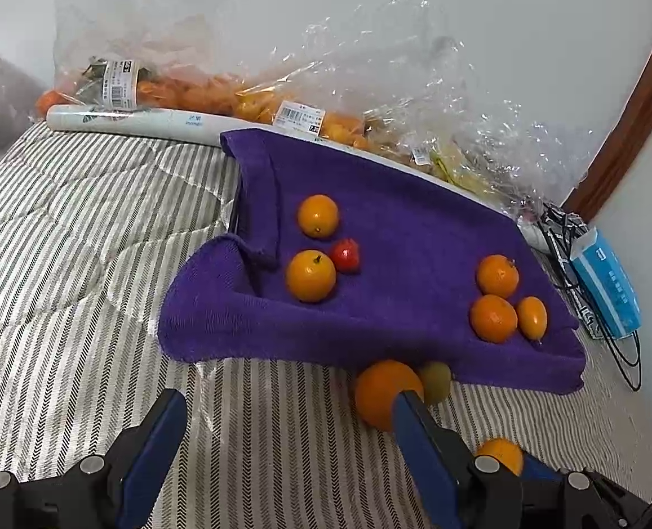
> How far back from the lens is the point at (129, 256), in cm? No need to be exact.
I'd say 21 centimetres.
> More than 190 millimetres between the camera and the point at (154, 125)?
yes
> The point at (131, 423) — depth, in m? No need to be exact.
Its depth is about 0.14 metres.
